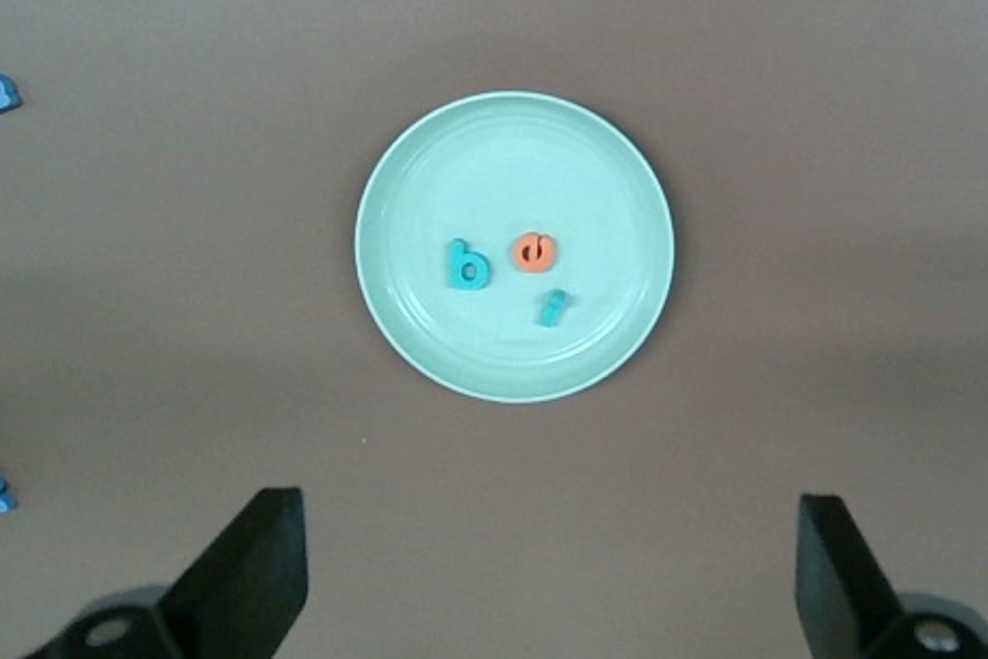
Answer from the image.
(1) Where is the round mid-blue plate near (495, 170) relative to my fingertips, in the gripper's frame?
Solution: 61 mm left, 40 mm up, 374 mm forward
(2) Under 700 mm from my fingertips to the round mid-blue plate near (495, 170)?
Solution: Yes
